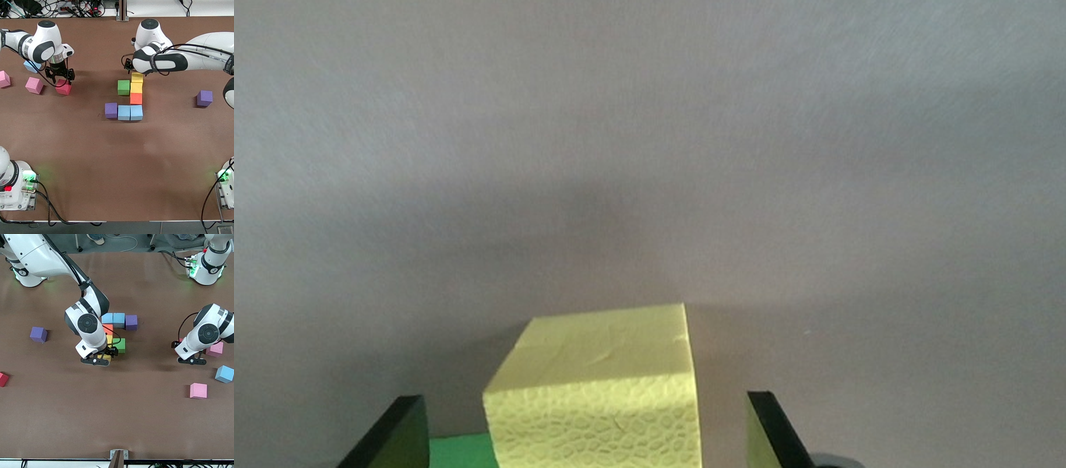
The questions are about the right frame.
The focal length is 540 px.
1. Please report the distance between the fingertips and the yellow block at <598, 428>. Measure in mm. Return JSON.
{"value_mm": 20}
